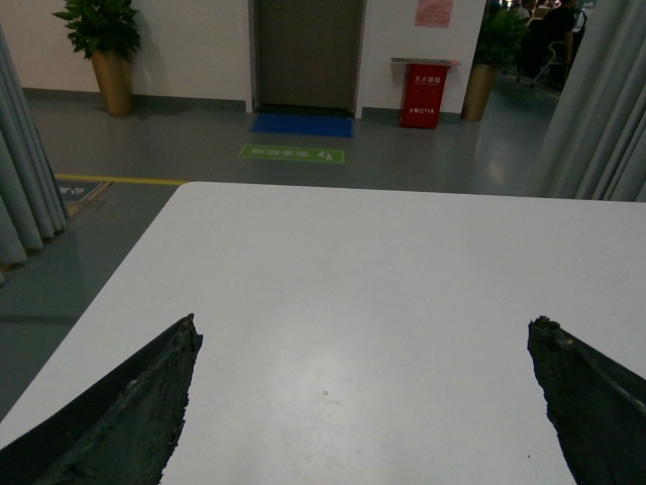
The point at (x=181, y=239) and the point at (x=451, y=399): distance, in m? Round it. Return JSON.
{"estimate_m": 0.40}
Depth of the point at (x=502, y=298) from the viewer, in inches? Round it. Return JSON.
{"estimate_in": 19}
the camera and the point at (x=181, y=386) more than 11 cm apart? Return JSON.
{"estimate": false}
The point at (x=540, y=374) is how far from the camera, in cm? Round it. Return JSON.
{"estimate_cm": 10}
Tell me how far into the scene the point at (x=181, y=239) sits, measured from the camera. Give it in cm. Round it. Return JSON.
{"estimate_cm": 56}
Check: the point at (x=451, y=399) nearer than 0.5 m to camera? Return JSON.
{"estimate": true}
